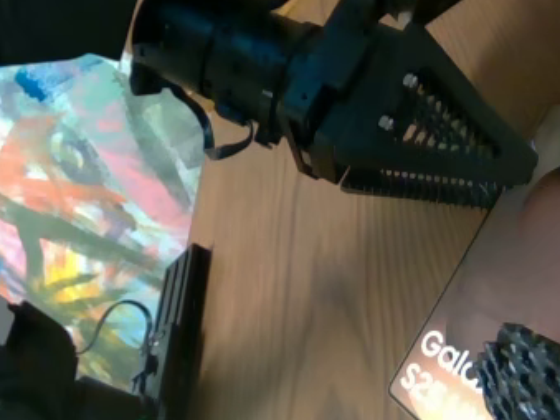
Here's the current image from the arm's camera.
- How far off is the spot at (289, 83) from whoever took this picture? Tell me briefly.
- Relative to the camera, the spot at (289, 83) sits at a depth of 9.8 in.
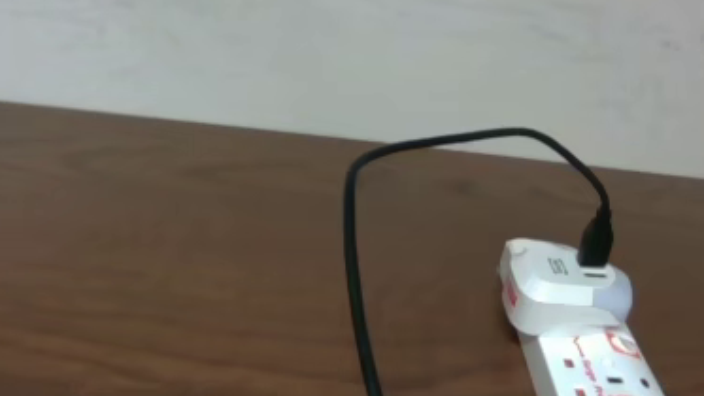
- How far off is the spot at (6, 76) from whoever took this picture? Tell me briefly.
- Relative to the camera, the spot at (6, 76) sits at a depth of 24.1 in.
